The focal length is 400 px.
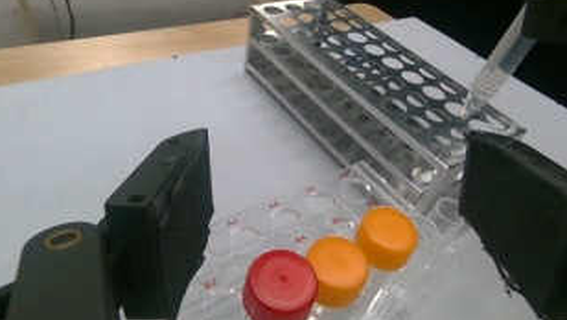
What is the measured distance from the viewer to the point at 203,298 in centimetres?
16.8

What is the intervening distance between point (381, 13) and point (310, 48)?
37.8cm

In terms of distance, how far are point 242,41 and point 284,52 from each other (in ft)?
0.529

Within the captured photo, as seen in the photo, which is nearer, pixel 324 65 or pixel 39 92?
pixel 324 65

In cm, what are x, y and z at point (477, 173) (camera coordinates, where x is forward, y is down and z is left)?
(9.7, 0.3, -4.8)

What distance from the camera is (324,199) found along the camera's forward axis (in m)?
0.218

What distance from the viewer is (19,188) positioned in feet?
0.906

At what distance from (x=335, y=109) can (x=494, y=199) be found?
239 millimetres

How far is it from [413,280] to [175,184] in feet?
0.476

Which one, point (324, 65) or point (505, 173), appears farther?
point (324, 65)

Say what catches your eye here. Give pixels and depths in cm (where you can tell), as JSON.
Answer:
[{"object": "red-capped tube", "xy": [278, 289], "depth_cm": 11.1}, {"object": "clear plastic rack", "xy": [219, 297]}]

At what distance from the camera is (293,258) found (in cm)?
11.9

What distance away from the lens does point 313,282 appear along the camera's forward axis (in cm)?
11.5

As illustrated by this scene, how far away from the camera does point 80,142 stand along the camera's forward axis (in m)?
0.316

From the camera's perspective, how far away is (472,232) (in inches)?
12.19

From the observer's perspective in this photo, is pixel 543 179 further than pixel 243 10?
No

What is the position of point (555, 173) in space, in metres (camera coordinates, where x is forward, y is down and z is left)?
(0.074, 0.003, -0.052)

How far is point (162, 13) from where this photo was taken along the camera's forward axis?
6.639ft
